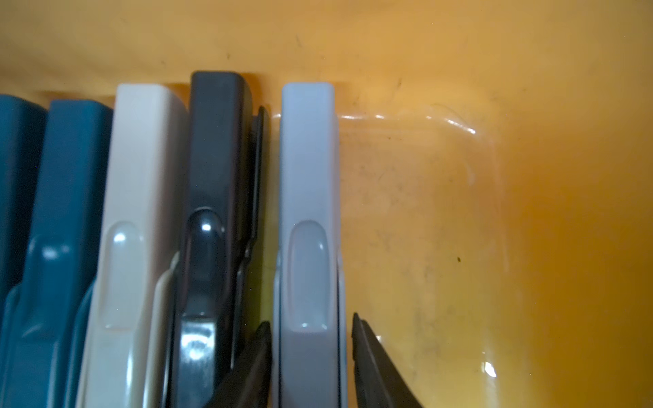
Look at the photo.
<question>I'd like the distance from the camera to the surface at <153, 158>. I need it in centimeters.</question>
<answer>8.5 cm</answer>
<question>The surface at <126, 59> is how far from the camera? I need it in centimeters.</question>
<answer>9.7 cm</answer>
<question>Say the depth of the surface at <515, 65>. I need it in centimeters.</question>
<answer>9.2 cm</answer>
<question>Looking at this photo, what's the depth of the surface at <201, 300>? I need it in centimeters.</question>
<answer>8.1 cm</answer>
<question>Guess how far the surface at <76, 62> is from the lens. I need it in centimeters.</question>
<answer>9.8 cm</answer>
